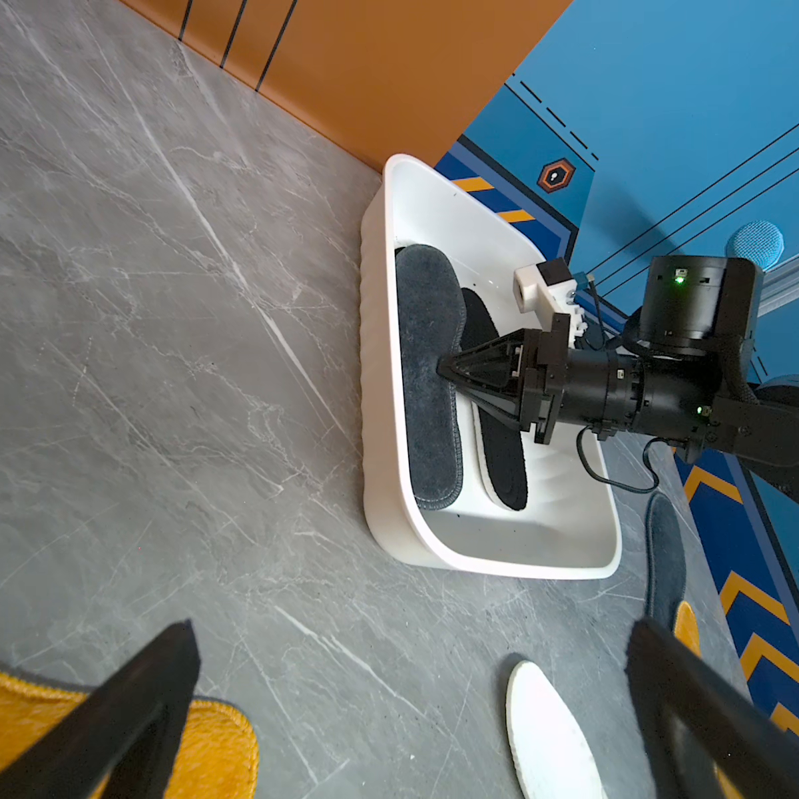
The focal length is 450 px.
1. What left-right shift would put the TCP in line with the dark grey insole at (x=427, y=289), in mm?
right by 11 millimetres
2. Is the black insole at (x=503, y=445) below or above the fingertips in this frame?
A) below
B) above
B
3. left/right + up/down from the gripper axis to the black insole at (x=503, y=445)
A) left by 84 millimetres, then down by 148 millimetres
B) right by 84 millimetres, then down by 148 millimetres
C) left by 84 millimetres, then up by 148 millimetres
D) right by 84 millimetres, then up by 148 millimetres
B
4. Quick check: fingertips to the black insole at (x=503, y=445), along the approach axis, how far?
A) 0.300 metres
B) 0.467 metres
A
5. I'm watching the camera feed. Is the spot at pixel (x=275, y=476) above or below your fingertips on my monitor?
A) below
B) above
B
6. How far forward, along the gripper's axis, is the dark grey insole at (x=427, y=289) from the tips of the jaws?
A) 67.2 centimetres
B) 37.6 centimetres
B
